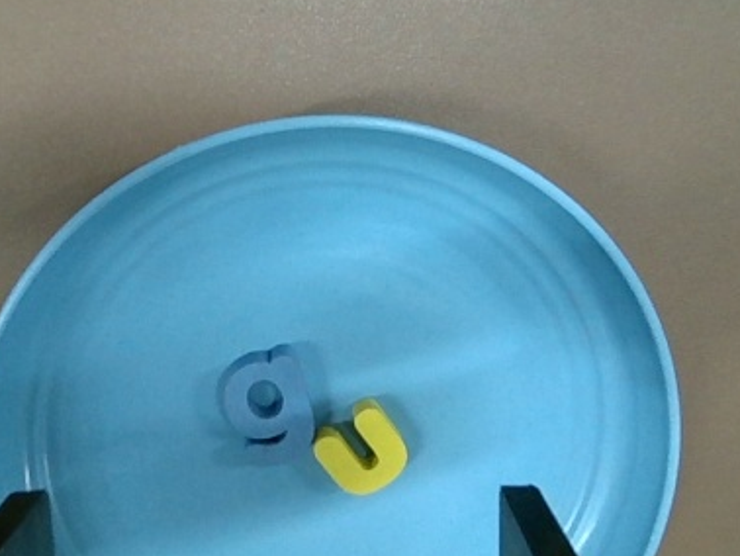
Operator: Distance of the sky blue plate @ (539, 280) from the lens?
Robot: Depth: 22.2 centimeters.
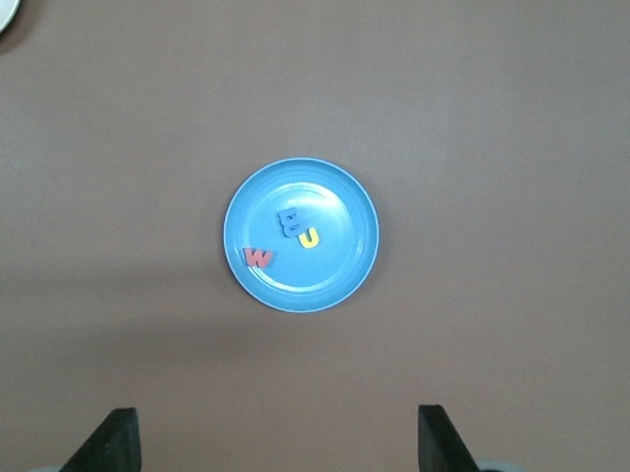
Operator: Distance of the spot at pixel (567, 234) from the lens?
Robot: Depth: 64.4 centimeters.
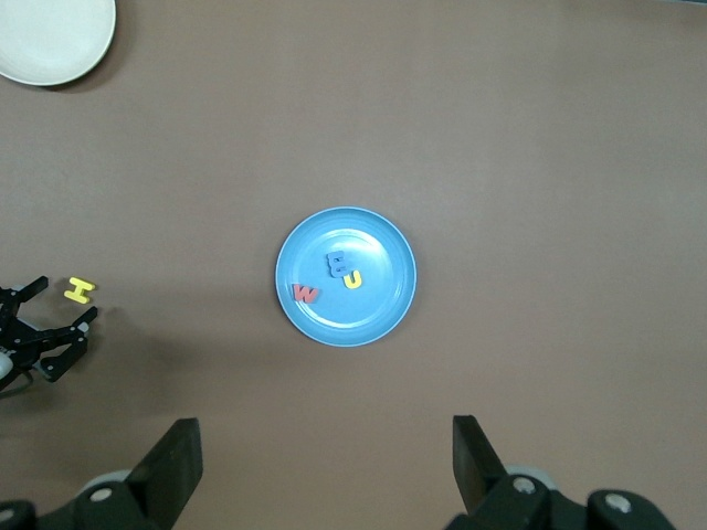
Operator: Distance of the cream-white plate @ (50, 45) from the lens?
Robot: Depth: 57.1 centimeters.
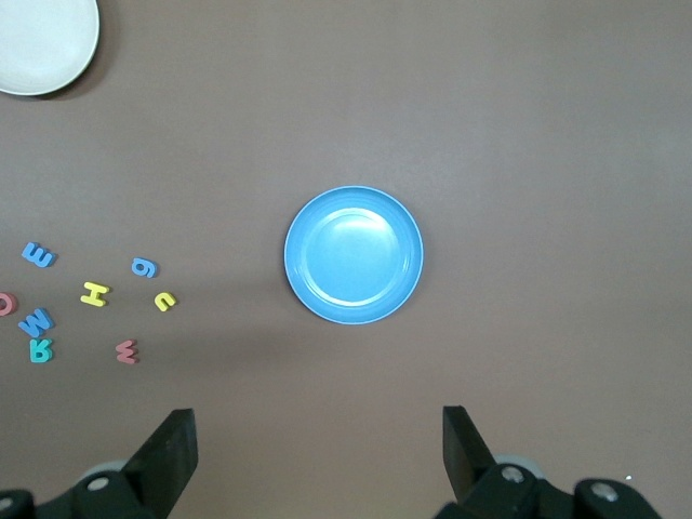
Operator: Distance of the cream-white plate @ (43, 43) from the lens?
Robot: Depth: 55.8 centimeters.
